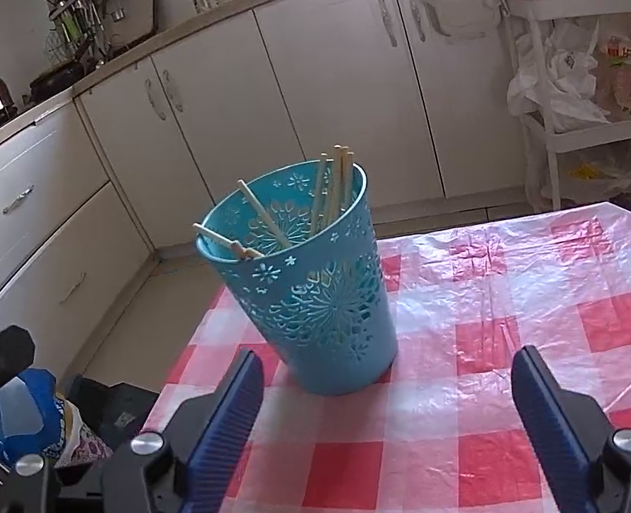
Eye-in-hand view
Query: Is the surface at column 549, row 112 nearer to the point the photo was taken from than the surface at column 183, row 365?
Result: No.
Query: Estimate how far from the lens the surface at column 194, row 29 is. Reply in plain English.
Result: Depth: 108.9 cm.
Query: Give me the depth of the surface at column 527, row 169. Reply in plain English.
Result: It's 99.8 cm away.
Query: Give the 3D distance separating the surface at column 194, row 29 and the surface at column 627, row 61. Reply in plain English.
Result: Estimated: 113.2 cm.
